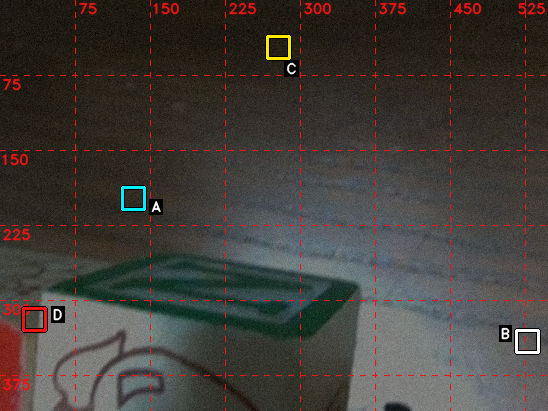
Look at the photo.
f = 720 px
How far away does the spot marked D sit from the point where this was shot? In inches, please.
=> 3.0
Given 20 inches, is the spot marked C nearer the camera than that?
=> Yes.
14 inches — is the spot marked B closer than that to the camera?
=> Yes.
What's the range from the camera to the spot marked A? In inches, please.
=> 7.4
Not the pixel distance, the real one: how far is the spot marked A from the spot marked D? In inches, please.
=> 4.4
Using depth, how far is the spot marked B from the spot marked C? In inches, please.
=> 3.7
